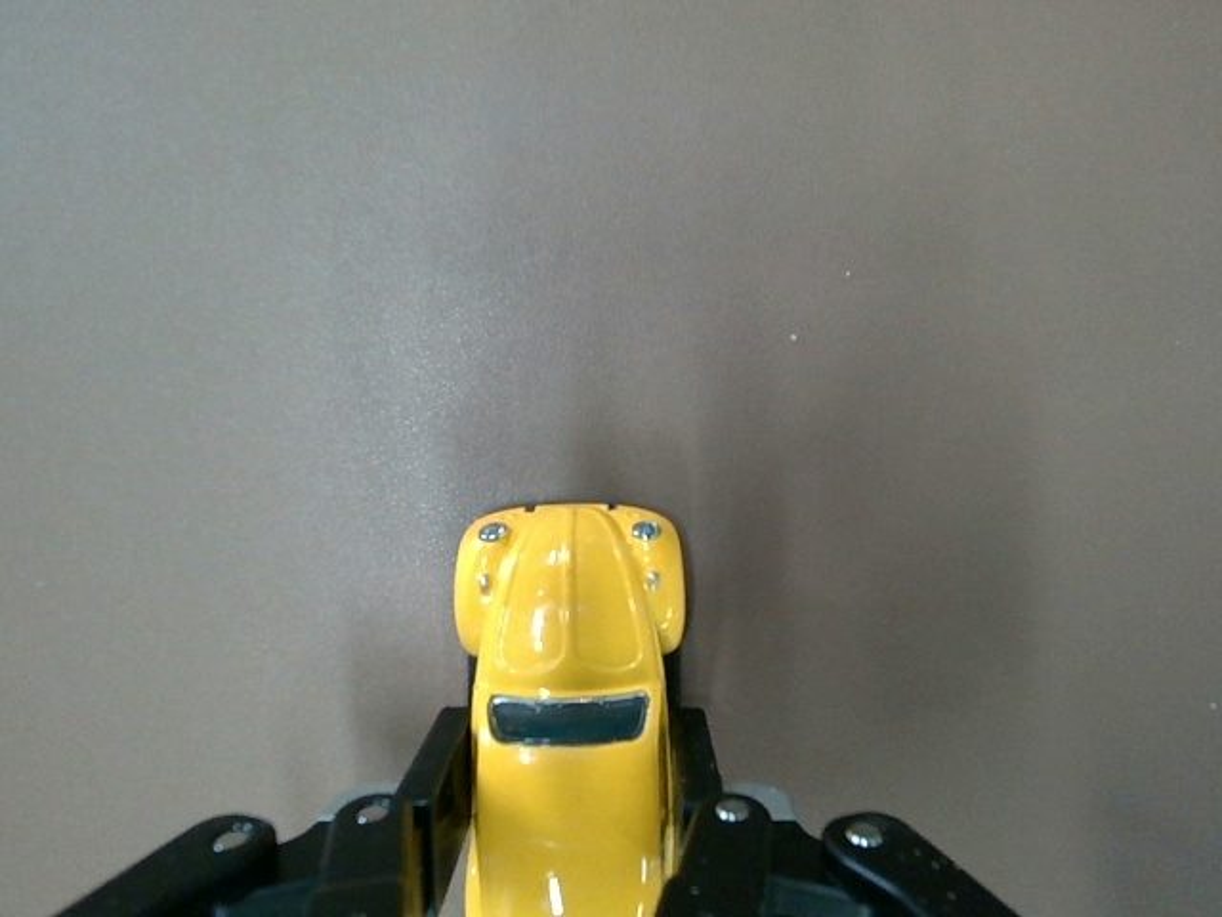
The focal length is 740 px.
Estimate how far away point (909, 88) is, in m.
0.163
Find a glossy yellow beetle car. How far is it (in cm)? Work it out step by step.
Pixel: (566, 587)
Edges: (472, 710), (667, 710)
Size in the image = 667 - 472 = 195 px
True size ~ 3.7 cm
Distance from the camera = focal length * true size / size in the image = 740 * 3.7 / 195 = 14.0 cm
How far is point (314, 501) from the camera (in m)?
0.161
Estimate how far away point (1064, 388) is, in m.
0.165
